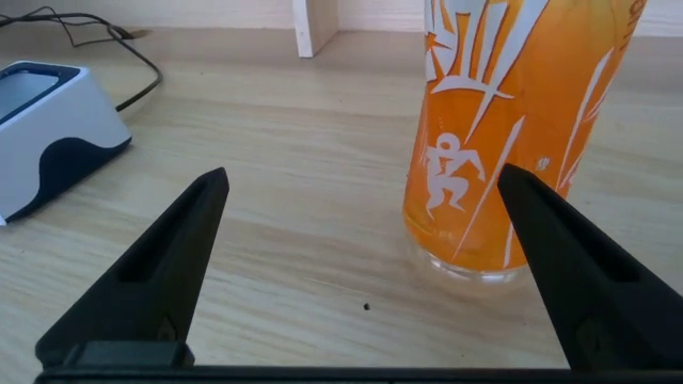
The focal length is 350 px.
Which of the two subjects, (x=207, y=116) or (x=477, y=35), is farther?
(x=207, y=116)

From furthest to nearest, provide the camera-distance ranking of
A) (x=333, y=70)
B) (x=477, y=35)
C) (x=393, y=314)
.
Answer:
(x=333, y=70) > (x=393, y=314) > (x=477, y=35)

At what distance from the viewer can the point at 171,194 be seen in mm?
251

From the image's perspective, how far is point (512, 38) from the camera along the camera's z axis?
103mm

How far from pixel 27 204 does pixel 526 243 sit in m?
0.305

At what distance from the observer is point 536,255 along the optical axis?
9.7 cm

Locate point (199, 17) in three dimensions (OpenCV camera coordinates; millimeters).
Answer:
(-227, -284, 561)

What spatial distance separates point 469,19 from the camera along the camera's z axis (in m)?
0.105

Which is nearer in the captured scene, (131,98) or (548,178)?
(548,178)

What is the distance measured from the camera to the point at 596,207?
20.7 centimetres

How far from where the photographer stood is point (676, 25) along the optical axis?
370 mm

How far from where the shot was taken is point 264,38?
19.55 inches

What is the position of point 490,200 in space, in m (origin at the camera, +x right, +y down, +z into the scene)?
(0.060, 0.003, 0.138)

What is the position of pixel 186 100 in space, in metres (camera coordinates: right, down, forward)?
(-0.162, -0.097, 0.368)

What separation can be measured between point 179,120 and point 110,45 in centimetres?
33.0

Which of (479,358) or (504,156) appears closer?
(504,156)

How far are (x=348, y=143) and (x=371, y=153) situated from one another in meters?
0.024

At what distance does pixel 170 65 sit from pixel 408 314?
441 millimetres

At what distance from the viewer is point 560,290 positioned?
3.36 inches

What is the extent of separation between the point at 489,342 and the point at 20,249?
0.281m

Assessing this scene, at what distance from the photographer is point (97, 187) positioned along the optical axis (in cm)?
26.6

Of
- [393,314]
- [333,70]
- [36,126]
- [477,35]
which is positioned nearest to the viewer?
[477,35]

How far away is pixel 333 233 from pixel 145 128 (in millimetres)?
234
